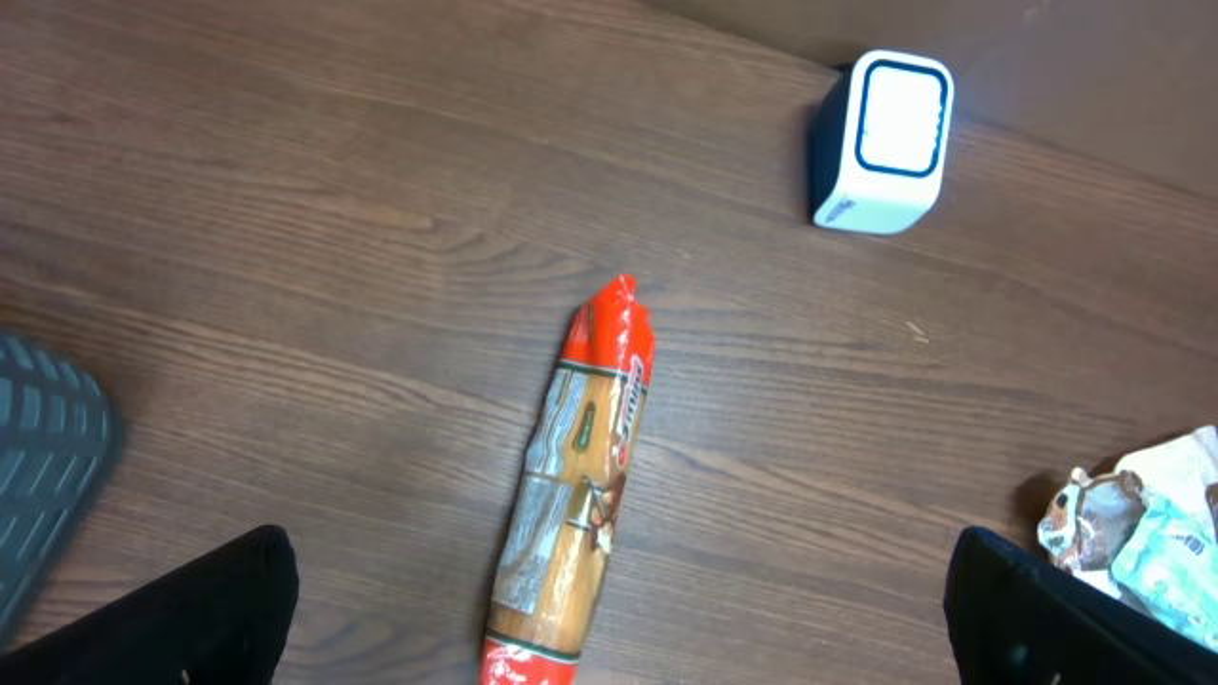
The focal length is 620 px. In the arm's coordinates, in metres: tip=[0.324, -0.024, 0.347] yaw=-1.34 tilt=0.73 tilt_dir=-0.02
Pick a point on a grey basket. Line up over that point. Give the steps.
Grey basket: pixel (61, 430)
Going straight down, the gripper lands at: (501, 511)
Offset right in the picture ≈ -0.237 m
Offset up in the picture ≈ 0.040 m
Picture right, in the arm's axes = (cos(yaw), sin(yaw)) = (cos(-1.34), sin(-1.34)) = (0.229, -0.973)
Picture up, in the arm's axes = (-sin(yaw), cos(yaw)) = (0.973, 0.229)
Move = offset right × picture right + offset up × picture up = -0.237 × (0.229, -0.973) + 0.040 × (0.973, 0.229) = (-0.015, 0.240) m
New position = tip + move = (0.324, -0.024) + (-0.015, 0.240) = (0.309, 0.216) m
Length of the move = √((-0.015)² + 0.240²) = 0.240 m
Lined up to begin with (within 0.02 m)? 0.240 ≥ 0.02, so no
